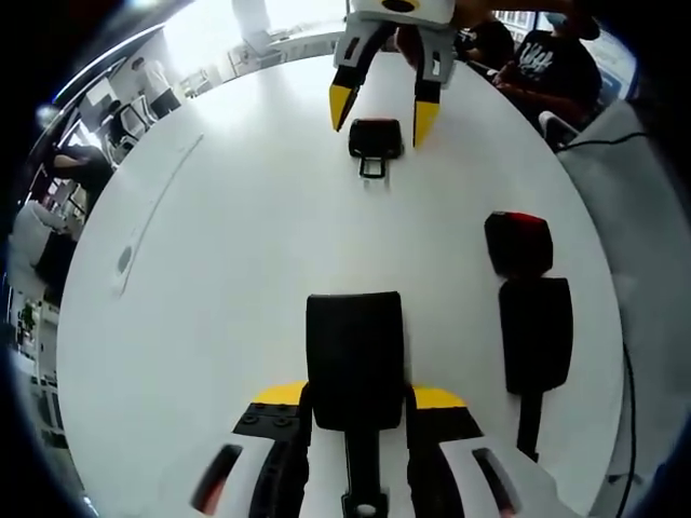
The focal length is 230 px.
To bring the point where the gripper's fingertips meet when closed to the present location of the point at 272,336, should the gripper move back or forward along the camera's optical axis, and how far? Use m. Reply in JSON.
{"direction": "forward", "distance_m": 0.026}

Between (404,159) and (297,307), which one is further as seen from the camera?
(404,159)

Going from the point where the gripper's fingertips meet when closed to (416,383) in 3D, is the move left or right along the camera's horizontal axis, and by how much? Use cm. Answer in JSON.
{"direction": "right", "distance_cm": 3.3}

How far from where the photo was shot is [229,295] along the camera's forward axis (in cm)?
15.5

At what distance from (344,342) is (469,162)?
0.21 m

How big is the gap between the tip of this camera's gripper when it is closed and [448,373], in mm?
55

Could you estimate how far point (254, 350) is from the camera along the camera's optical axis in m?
0.14

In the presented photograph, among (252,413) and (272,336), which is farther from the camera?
(272,336)

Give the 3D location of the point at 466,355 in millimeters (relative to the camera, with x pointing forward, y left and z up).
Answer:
(128, -71, -52)

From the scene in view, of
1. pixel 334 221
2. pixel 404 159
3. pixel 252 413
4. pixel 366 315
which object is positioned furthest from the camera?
pixel 404 159

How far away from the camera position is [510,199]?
0.17 meters

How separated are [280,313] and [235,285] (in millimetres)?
45

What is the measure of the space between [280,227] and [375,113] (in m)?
0.19

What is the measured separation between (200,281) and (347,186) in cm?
15.1

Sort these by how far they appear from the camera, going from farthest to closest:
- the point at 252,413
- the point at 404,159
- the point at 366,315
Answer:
the point at 404,159 > the point at 366,315 > the point at 252,413

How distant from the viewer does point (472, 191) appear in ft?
0.58

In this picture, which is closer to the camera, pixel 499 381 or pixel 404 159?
pixel 499 381

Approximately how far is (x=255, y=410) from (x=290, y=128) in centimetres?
28.8

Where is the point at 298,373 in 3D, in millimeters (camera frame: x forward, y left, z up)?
(131, 36, -63)

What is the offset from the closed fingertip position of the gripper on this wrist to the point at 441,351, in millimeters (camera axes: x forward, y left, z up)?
(15, -50, 10)

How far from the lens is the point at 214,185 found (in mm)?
208

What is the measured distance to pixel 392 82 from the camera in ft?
0.94

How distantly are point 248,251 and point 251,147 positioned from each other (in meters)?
0.16

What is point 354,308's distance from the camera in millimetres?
107

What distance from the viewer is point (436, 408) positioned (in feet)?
0.25

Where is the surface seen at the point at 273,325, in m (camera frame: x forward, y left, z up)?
(0.145, 0.055, -0.035)

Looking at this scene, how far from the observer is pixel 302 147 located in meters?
0.21
